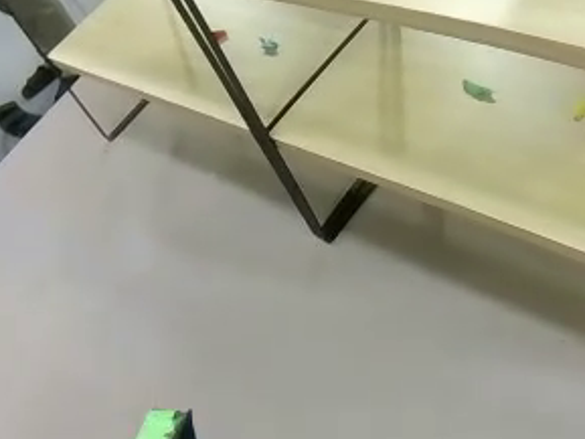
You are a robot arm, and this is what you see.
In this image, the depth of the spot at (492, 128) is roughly 534mm.
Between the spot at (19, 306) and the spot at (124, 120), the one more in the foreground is the spot at (19, 306).
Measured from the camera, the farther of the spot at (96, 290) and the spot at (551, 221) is the spot at (96, 290).
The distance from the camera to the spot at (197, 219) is 836mm.
